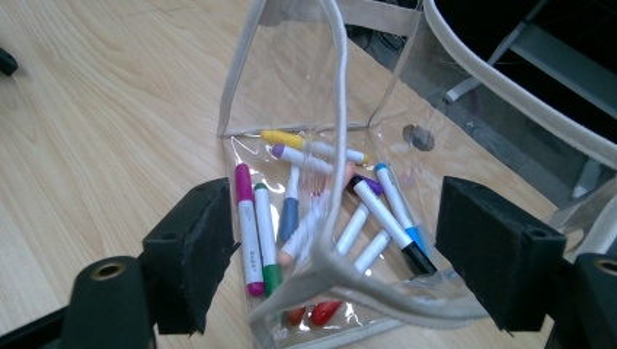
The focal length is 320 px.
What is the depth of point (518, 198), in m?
0.436
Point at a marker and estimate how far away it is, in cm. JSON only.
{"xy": [251, 258], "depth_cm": 28.2}
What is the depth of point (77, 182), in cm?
29.4
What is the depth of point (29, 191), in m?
0.280
